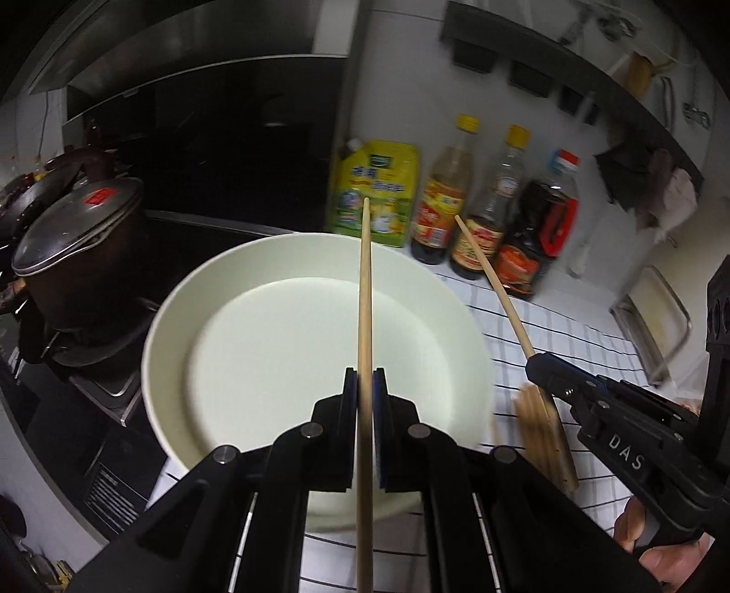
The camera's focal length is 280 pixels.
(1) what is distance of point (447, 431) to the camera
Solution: 22.4 cm.
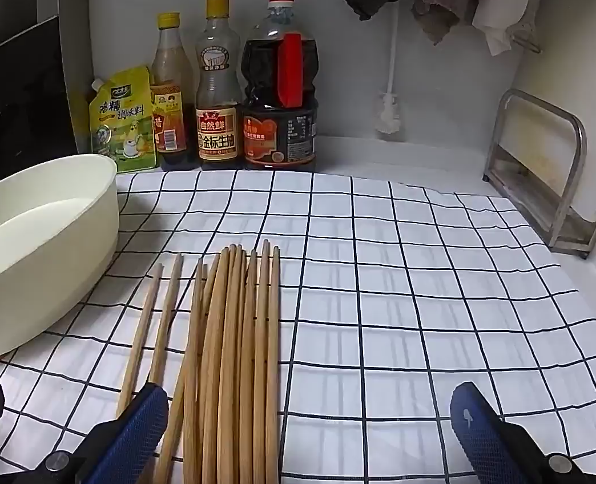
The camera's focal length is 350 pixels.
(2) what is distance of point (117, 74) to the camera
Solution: 49.3 cm.
